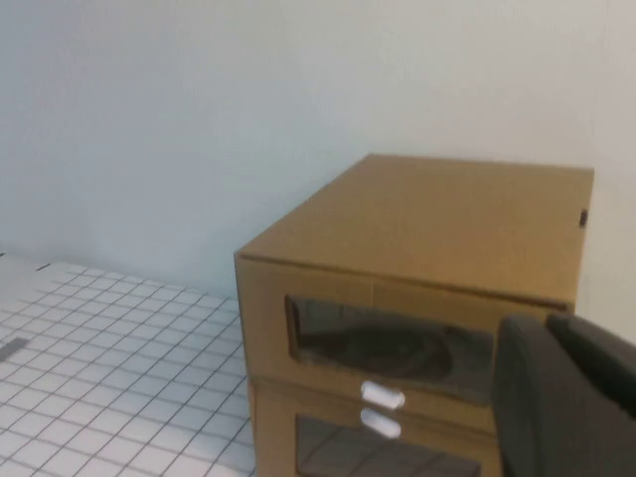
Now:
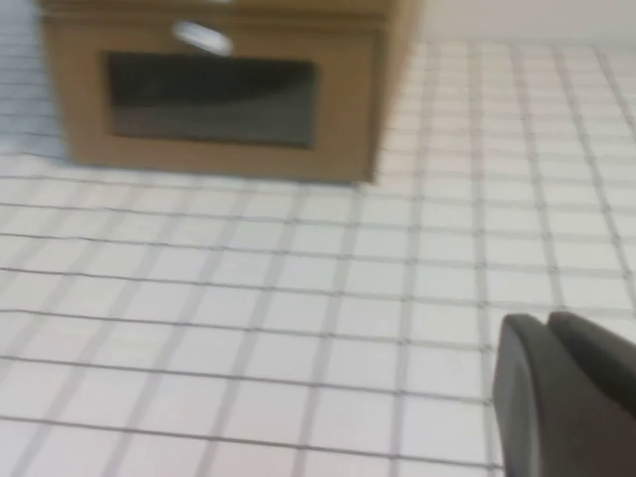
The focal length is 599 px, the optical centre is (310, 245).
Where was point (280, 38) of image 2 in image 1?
[449, 442]
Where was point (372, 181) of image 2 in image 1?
out of view
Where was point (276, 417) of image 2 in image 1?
out of view
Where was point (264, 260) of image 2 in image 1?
out of view
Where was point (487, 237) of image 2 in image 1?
out of view
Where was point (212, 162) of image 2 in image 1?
out of view
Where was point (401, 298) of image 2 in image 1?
out of view
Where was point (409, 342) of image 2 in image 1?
out of view
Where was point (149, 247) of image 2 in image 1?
out of view
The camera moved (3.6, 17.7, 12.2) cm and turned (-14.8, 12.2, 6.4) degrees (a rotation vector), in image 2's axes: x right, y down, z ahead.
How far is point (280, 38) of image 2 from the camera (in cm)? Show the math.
Same point in image 1: (449, 442)
Lens distortion: small
Without the rotation = (449, 442) rotated by (14.8, -12.2, -6.4) degrees = (326, 269)
Disparity in y = 269 - 38 = 231 px
Pixels from centre = 269 - 245 = 24 px
Depth = (focal length × move down - pixels from centre × move ahead) / disparity = (599 × 17.7 - 24 × 12.2) / 231 = (10602.3 - 292.8) / 231 = 10309.5 / 231 = 44.6 cm
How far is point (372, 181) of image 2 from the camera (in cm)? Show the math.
Same point in image 1: out of view, so can't triangulate
Depth by eye ≈ 50.8 cm
